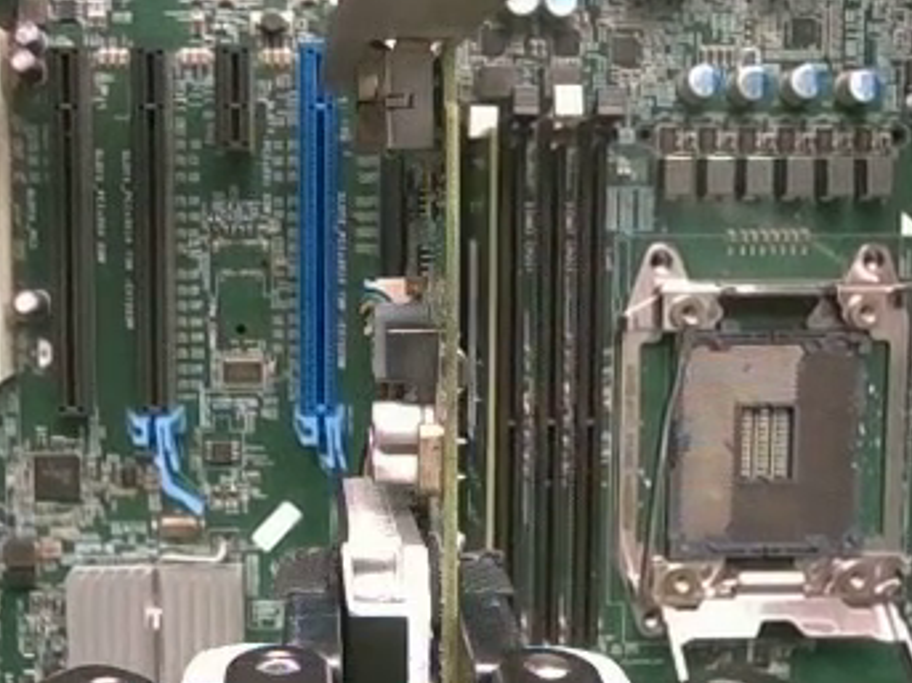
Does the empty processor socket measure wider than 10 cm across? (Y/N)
N
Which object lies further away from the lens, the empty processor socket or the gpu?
The empty processor socket
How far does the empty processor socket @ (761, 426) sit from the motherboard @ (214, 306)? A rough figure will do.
14 cm
